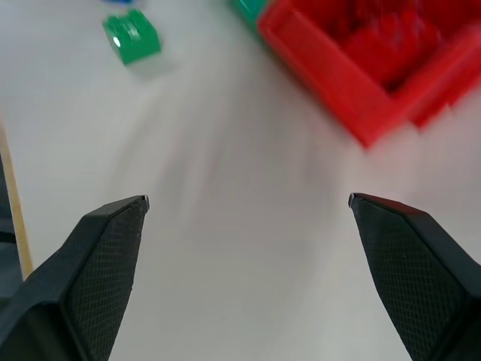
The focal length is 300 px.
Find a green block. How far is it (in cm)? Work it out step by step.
Position in the image: (132, 37)
Opposite edges: (110, 43), (152, 27)
Span in pixels = √((152 − 110)² + (43 − 27)²) = 45 px
Actual span ≈ 3.3 cm
Depth = focal length × actual span / span in pixels = 300 × 3.3 / 45 = 22.0 cm
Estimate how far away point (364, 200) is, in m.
0.096
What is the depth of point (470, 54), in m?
0.138
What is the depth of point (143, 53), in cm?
22.7
